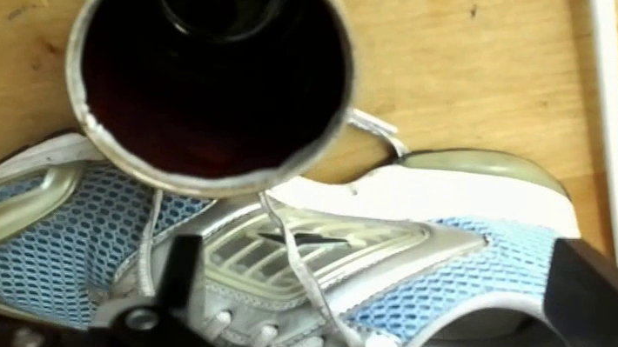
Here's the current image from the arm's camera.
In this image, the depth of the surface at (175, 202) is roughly 23.2 cm.
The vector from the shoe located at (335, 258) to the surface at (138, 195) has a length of 7.6 cm.
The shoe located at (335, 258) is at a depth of 22.1 cm.
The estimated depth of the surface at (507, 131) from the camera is 28.5 cm.
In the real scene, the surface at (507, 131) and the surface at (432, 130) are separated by 3.3 cm, point to point.
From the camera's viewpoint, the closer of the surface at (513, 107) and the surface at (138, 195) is the surface at (138, 195).
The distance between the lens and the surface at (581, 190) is 30.9 cm.
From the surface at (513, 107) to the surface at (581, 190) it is 6.3 cm.
